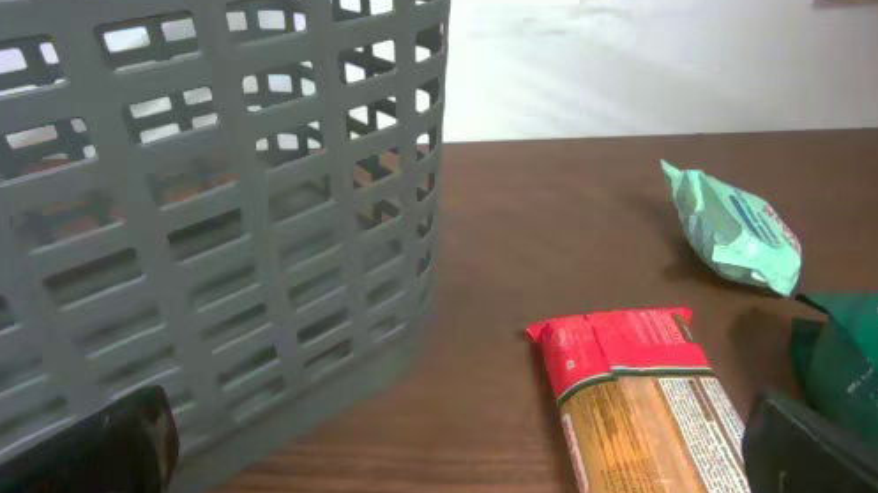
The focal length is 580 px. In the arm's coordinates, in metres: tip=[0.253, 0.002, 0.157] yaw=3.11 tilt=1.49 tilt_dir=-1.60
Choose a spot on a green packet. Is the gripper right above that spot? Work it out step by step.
Green packet: pixel (742, 241)
Where the gripper would land: below the image
Offset right in the image ~ 0.170 m
Offset up in the image ~ 0.241 m
Image right, in the arm's axes = (cos(yaw), sin(yaw)) = (cos(3.11), sin(3.11)) = (-1.000, 0.032)
Image up, in the arm's axes = (-sin(yaw), cos(yaw)) = (-0.032, -1.000)
Move = offset right * image right + offset up * image up = 0.170 * (-1.000, 0.032) + 0.241 * (-0.032, -1.000) = (-0.178, -0.236) m
Target = tip + move = (0.253, 0.002) + (-0.178, -0.236) = (0.075, -0.234) m
Length of the move = sqrt((-0.178)**2 + (-0.236)**2) = 0.296 m
Lined up (within 0.02 m)? 0.296 >= 0.02, so no
